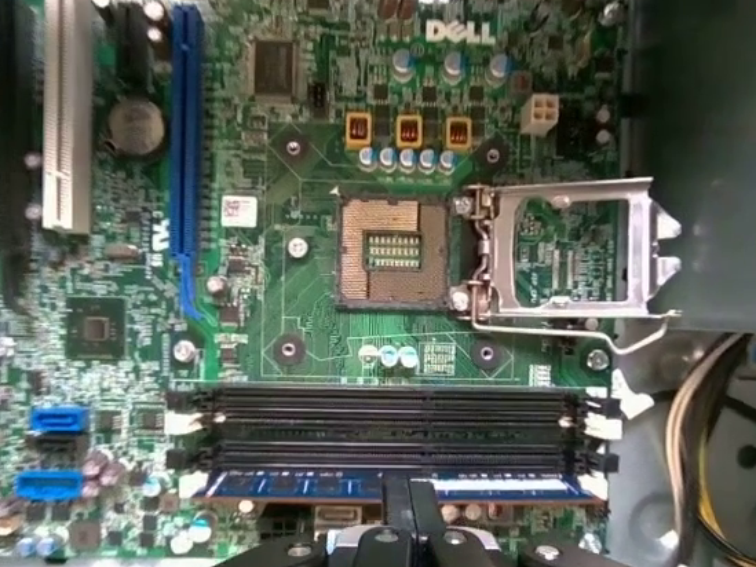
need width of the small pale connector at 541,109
about 0.013 metres
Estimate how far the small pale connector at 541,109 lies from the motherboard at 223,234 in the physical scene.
about 0.125 metres
